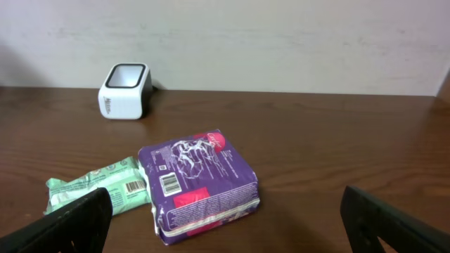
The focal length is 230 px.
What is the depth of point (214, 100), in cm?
55.8
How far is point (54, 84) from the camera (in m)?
0.608
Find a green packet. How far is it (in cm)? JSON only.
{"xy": [119, 176], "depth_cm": 28.5}
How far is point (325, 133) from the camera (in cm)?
43.1
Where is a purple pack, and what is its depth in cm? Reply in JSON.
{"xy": [202, 183], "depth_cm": 24.0}
